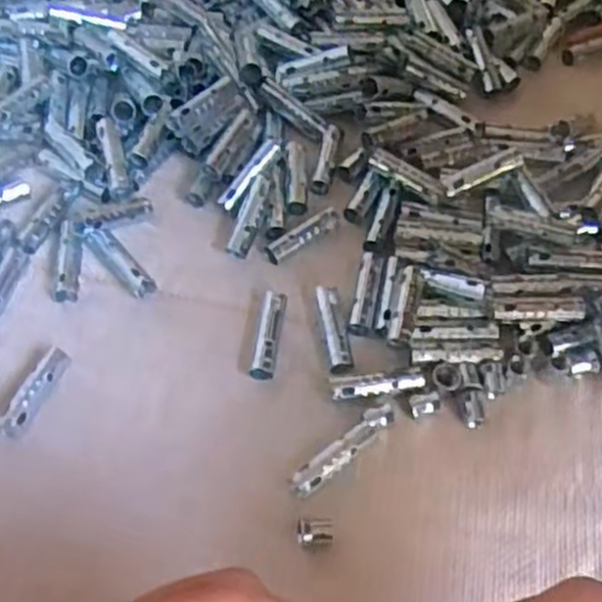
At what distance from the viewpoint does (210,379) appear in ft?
1.048

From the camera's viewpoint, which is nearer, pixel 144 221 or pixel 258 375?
pixel 258 375

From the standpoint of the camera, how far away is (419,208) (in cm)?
36.0

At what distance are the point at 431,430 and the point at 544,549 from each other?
0.199 feet

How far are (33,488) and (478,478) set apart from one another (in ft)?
0.558

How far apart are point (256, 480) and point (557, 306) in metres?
0.142

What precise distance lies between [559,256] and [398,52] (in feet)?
0.472

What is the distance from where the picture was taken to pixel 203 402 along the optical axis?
0.313m

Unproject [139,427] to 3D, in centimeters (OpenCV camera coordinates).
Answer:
(-6.4, 5.0, 30.6)

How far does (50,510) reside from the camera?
0.290m

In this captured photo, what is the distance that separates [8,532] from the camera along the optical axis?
286mm

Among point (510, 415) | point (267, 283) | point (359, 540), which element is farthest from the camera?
point (267, 283)

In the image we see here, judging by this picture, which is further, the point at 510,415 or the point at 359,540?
the point at 510,415

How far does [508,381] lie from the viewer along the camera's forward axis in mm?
318

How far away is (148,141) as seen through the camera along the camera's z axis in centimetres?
36.4

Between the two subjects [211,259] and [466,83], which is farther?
[466,83]

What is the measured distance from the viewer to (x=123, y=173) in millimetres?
358

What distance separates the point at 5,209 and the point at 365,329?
0.172 meters

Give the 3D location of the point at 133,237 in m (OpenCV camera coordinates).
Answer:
(-0.076, -0.029, 0.355)

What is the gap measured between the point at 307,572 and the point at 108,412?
10.0 centimetres

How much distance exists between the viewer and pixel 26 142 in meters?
0.376

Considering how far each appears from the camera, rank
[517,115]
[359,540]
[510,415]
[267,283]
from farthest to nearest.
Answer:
[517,115]
[267,283]
[510,415]
[359,540]

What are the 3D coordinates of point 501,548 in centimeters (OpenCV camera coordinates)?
(7.4, 9.2, 28.6)
